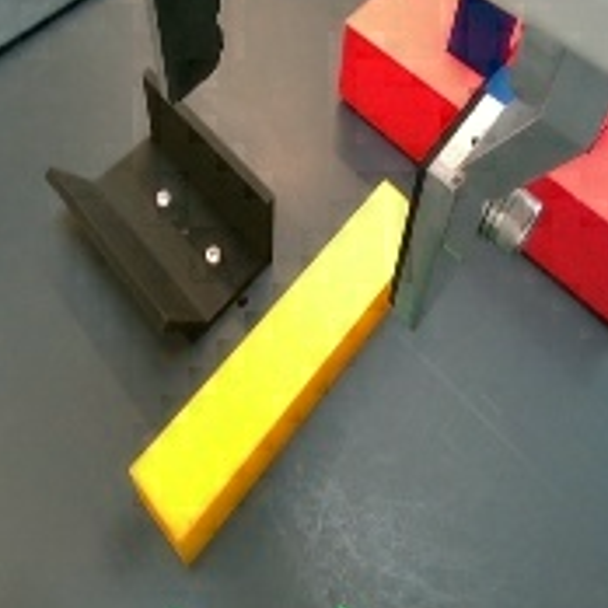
The fixture at (169, 221) lies at roughly 36 cm from the camera.
From the viewpoint of this photo, the surface at (120, 71) is 42 cm away.
The image puts the surface at (71, 8) at a depth of 45 cm.
The surface at (47, 456) appears at a camera distance of 29 cm.
The depth of the surface at (602, 239) is 32 cm.
Going straight from the fixture at (169, 221) to the surface at (47, 456) covers 13 cm.
The image puts the surface at (190, 344) at a depth of 33 cm.
